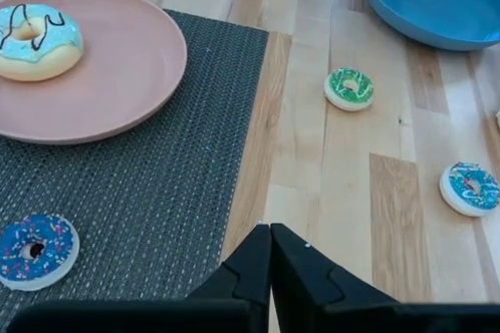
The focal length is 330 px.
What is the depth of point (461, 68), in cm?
38.3
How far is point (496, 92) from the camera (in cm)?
36.9
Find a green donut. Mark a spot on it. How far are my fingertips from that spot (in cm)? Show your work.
Where the fingertips would meet: at (272, 240), depth ~ 11.0 cm
Green donut: at (347, 86), depth ~ 31.7 cm
Ahead = object depth - fingertip depth = 31.7 - 11.0 = 20.7 cm
Right of the fingertips ~ 9.3 cm
Down from the fingertips ~ -11.4 cm
Distance = sqrt(ahead**2 + right**2 + down**2) = sqrt(20.7**2 + 9.3**2 + (-11.4)**2) = 25.4 cm
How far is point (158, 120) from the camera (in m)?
0.287
